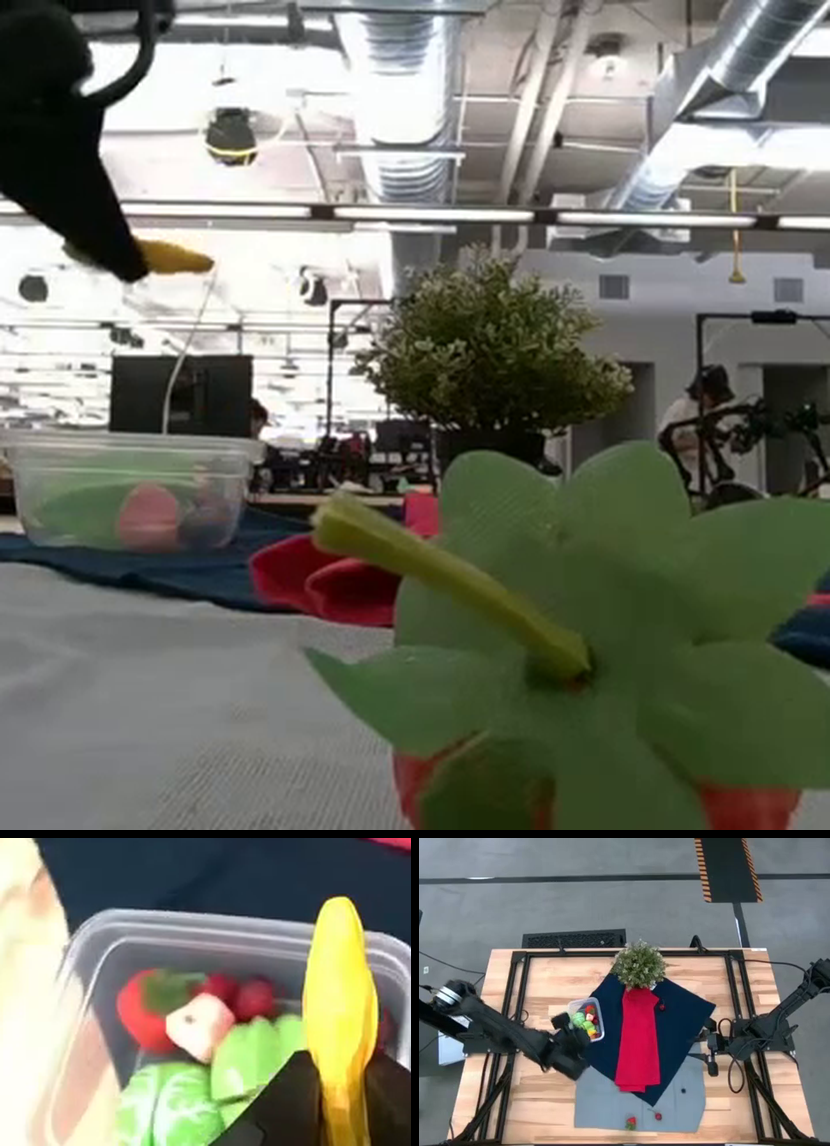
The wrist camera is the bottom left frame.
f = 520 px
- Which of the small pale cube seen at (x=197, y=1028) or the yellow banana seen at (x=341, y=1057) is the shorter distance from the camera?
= yellow banana
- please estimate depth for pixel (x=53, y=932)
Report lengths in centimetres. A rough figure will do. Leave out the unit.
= 36
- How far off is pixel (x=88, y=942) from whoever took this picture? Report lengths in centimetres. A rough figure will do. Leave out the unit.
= 27
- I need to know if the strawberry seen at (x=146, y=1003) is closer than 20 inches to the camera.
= Yes
